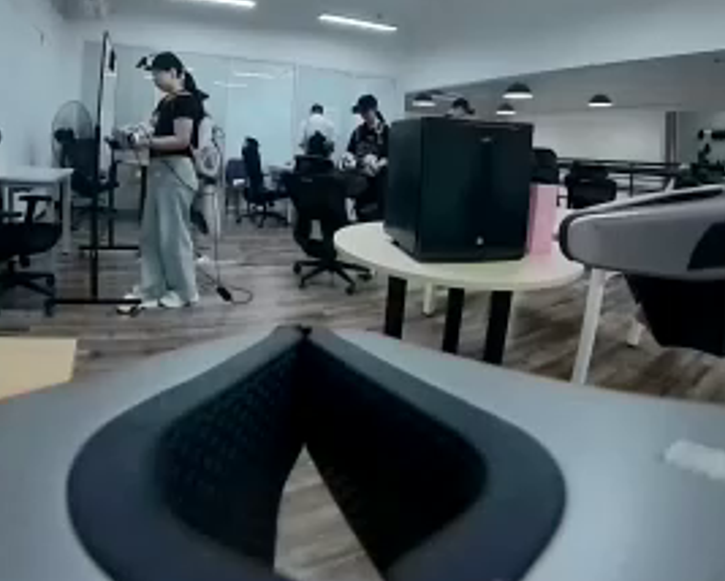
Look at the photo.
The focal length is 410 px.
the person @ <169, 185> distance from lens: 210.8 cm
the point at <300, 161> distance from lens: 266.7 cm
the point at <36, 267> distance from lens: 235.6 cm
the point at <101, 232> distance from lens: 350.8 cm
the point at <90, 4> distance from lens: 316.9 cm
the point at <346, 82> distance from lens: 478.0 cm
